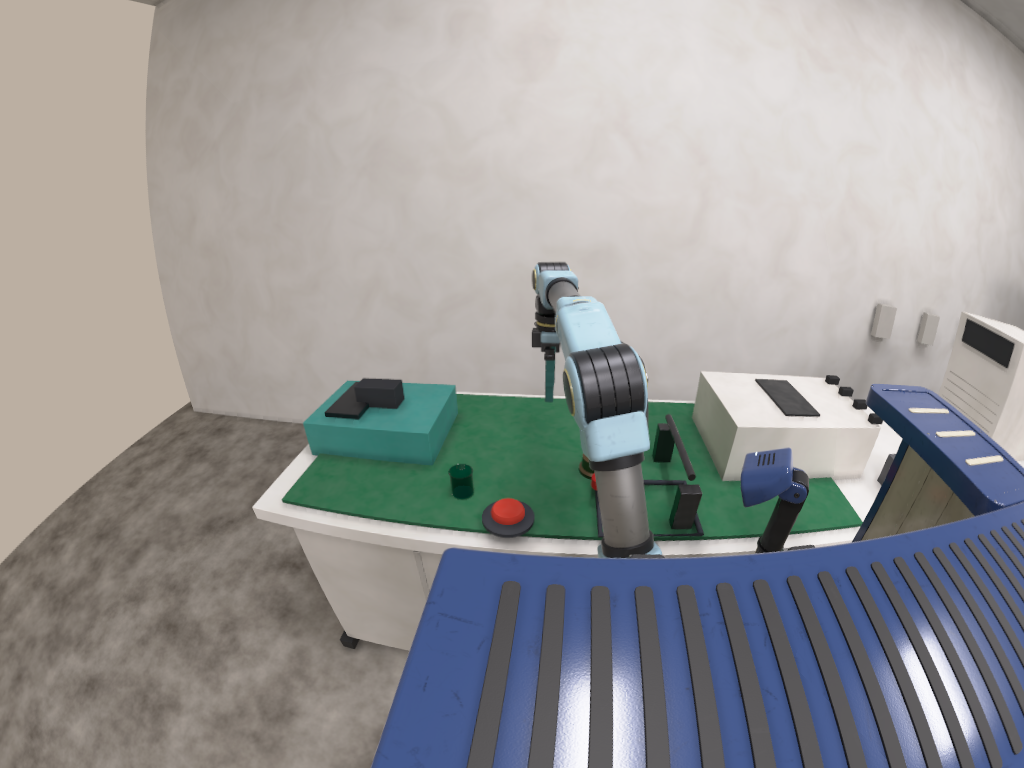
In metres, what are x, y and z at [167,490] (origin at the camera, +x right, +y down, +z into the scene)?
(-2.621, 0.810, 2.323)

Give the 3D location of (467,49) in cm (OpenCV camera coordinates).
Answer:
(-27.2, -204.1, 195.0)

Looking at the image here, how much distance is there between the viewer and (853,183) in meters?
1.912

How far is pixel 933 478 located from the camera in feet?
1.414

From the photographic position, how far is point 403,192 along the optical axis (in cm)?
239.4

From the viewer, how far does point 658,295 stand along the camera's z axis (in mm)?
2481

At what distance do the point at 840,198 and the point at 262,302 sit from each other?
4.319 metres

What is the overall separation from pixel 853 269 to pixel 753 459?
2747mm

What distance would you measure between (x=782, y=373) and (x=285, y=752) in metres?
3.572

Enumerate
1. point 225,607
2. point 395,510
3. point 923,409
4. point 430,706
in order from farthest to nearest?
point 225,607 → point 395,510 → point 923,409 → point 430,706

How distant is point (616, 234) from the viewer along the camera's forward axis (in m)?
2.359

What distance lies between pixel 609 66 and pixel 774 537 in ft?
8.297

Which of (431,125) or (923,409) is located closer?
(923,409)

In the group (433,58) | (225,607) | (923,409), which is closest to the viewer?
(923,409)

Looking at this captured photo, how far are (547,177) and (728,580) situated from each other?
8.038 feet

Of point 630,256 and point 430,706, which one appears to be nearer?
point 430,706

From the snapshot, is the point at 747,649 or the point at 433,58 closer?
the point at 747,649

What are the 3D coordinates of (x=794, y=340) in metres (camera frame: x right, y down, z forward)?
(1.994, -0.307, 2.454)

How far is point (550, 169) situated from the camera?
2.241 m

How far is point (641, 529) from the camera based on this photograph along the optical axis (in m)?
0.514

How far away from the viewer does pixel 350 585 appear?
128.7cm

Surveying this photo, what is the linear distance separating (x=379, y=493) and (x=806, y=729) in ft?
4.000

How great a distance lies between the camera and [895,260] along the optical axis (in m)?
2.049
